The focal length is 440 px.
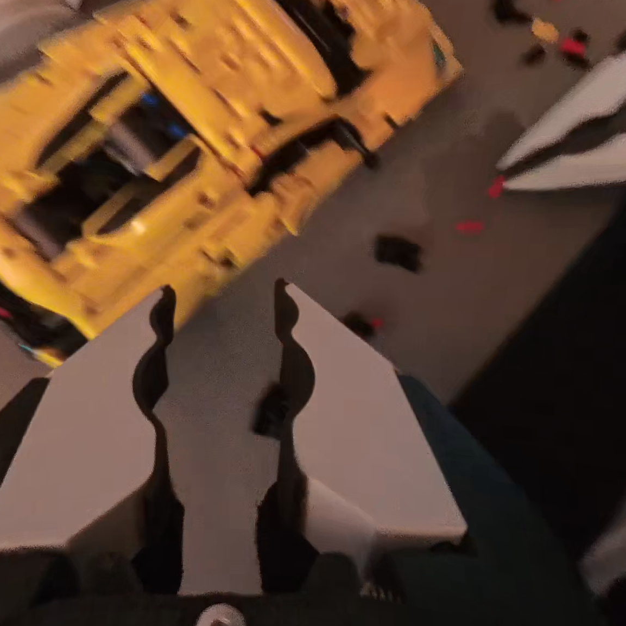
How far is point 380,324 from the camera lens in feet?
0.817

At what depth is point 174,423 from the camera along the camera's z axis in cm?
19.8

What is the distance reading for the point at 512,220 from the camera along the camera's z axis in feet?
0.976

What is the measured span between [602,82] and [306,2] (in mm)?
150

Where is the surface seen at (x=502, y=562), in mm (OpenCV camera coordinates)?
(25, 35, 66)

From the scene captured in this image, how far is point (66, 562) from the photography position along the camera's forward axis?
0.055 metres

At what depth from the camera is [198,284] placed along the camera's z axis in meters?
0.171

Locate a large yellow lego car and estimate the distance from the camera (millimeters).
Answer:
[189, 123], 159 millimeters

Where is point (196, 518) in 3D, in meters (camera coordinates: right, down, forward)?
(-0.056, 0.097, 0.194)

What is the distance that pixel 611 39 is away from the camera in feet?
1.174

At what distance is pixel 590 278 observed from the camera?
29.1cm

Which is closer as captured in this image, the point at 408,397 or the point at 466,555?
the point at 466,555

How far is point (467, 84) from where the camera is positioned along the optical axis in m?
0.303

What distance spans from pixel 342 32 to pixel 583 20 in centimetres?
21.5

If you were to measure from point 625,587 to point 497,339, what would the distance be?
5.17 inches

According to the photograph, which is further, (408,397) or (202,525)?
(202,525)

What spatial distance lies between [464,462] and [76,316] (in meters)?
0.131
